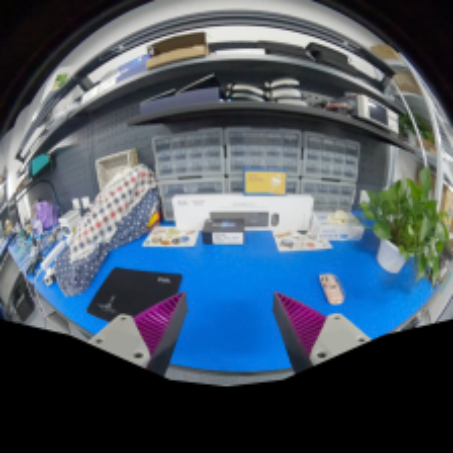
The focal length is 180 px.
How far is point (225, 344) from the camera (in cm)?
29.7
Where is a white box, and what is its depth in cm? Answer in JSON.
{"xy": [294, 213], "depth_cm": 63.8}
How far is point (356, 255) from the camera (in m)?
0.497
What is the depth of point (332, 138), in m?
0.536
